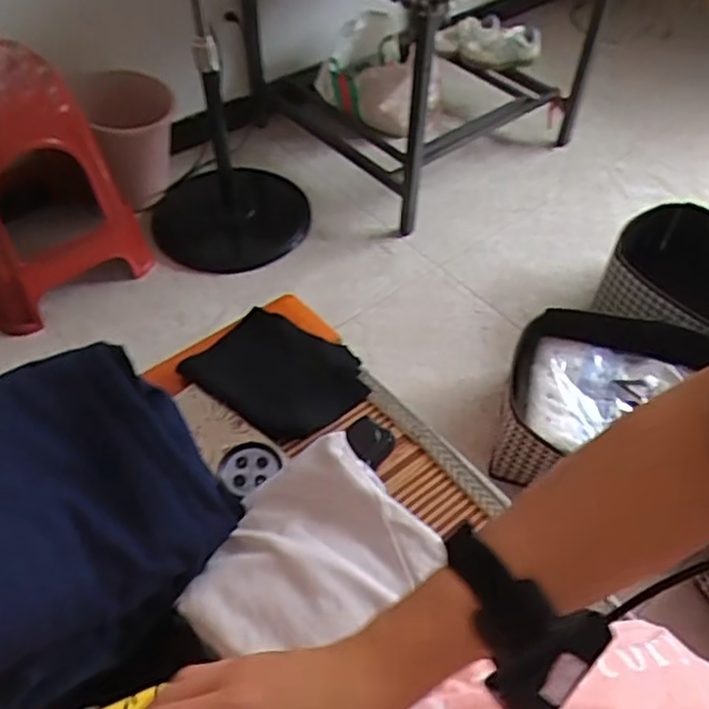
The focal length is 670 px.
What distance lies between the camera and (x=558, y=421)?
118.1 cm

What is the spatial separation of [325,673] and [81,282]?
151.6cm

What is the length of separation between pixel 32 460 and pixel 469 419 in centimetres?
105.9

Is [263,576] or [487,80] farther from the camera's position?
[487,80]

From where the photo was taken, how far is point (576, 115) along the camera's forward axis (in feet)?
5.496

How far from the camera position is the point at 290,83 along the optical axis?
2.022m

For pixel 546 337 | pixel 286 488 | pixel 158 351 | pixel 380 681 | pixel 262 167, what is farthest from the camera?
pixel 262 167

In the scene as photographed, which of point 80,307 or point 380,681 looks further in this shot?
point 80,307

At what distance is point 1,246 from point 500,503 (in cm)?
126.8

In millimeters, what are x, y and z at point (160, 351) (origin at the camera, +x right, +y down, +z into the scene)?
(-425, -6, 1473)

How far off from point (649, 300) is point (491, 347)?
33.2 cm

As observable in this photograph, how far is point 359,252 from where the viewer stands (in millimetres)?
1745

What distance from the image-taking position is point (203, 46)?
1744 millimetres

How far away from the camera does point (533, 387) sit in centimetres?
122.7

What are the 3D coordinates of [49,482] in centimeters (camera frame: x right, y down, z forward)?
(-20.5, 8.6, 45.2)

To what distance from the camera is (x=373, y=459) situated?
2.333ft

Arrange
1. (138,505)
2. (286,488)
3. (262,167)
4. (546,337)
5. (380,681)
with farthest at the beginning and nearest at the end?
1. (262,167)
2. (546,337)
3. (286,488)
4. (138,505)
5. (380,681)

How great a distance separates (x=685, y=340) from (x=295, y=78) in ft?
4.339

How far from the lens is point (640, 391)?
1.235 m

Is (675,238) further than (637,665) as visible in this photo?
Yes

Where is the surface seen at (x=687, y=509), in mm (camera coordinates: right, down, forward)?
(156, 73, 316)

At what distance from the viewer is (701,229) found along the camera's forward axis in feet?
4.892

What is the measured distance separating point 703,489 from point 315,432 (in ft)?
1.541
